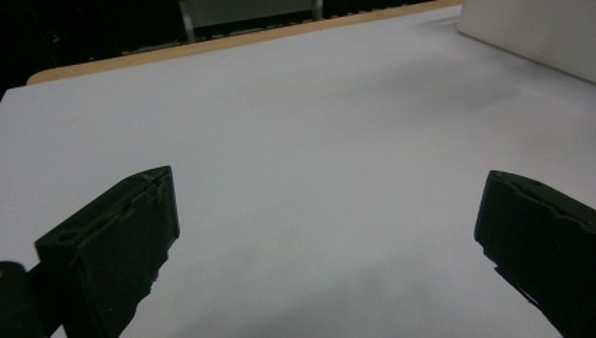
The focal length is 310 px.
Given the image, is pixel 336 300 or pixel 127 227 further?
pixel 336 300

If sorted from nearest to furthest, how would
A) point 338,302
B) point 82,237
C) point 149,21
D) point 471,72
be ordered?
point 82,237, point 338,302, point 471,72, point 149,21

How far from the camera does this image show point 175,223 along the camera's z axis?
87 mm

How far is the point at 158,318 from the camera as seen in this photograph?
0.512ft

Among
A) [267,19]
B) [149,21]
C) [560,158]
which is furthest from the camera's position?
[267,19]

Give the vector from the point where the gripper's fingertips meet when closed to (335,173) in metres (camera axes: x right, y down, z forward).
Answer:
(0.019, -0.004, 0.119)

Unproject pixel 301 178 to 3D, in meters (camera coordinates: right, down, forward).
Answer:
(0.003, 0.007, 0.230)

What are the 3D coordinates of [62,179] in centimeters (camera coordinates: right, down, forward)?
(-18.1, 0.8, 23.2)

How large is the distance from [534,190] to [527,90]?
0.33 m

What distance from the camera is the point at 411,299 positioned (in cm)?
16.3

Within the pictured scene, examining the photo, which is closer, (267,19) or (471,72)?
(471,72)

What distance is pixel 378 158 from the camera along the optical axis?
246 millimetres

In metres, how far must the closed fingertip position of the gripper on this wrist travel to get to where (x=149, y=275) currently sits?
0.06

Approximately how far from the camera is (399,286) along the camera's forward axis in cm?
16.8

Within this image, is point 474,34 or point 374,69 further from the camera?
point 474,34

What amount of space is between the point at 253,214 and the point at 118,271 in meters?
0.14

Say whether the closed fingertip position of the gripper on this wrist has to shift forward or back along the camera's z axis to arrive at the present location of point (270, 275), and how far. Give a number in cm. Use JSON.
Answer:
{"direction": "forward", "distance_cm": 6.0}

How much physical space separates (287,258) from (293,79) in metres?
0.23

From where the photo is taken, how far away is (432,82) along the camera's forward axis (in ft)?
1.11

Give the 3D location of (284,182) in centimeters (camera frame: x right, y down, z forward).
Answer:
(-1.0, 1.0, 22.7)

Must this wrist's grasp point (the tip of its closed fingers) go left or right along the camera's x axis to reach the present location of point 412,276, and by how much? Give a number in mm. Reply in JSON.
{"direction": "right", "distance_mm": 55}

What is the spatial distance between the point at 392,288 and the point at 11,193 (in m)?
0.27

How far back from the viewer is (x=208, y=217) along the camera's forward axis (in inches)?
8.03

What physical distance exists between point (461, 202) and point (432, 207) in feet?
0.07

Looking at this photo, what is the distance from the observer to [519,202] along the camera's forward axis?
7.5 centimetres

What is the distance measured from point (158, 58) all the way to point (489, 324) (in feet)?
1.57

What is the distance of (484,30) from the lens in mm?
412
